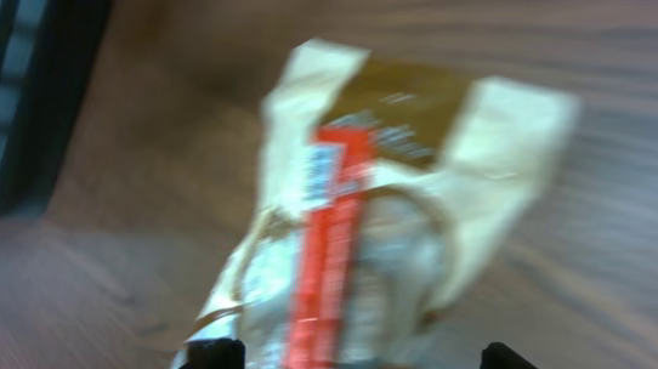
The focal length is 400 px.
[INFO] the tan Pantree snack pouch vertical displacement from TCP boresight, wrist camera: 2.9 cm up
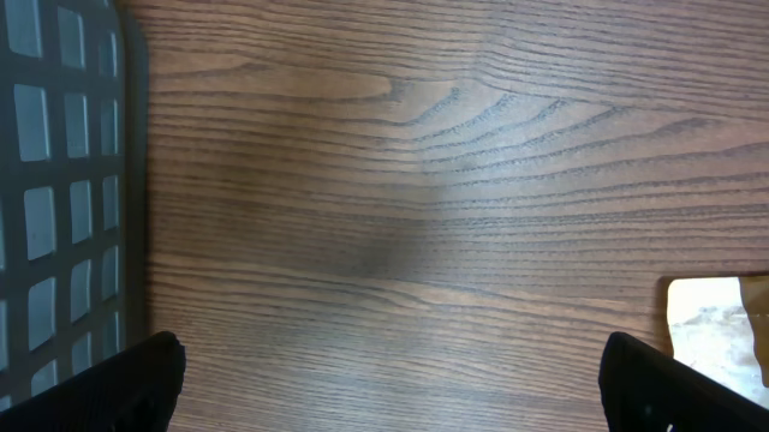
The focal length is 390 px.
[INFO] the dark grid vertical displacement from TCP boresight, wrist camera: 5.8 cm up
